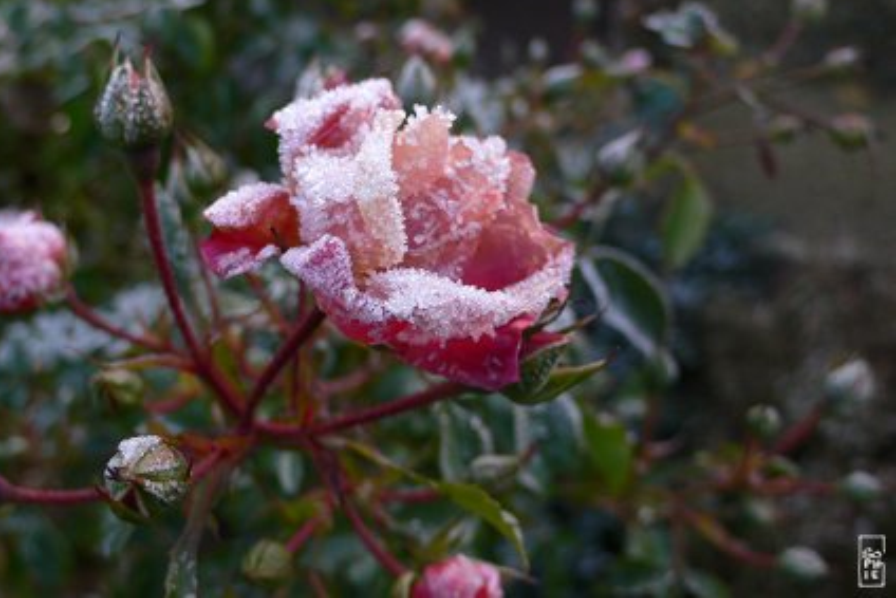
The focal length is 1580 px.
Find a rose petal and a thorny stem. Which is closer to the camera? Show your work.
Rose petal: at (430, 313), depth ~ 22.0 cm
Thorny stem: at (178, 301), depth ~ 26.4 cm
Depths: 22.0 < 26.4
Closer to the camera: rose petal
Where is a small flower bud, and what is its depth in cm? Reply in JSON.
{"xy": [134, 106], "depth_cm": 26.0}
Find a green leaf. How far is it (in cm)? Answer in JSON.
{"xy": [461, 499], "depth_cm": 26.6}
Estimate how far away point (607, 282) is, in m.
0.352
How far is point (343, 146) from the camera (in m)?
0.237
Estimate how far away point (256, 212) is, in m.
0.235
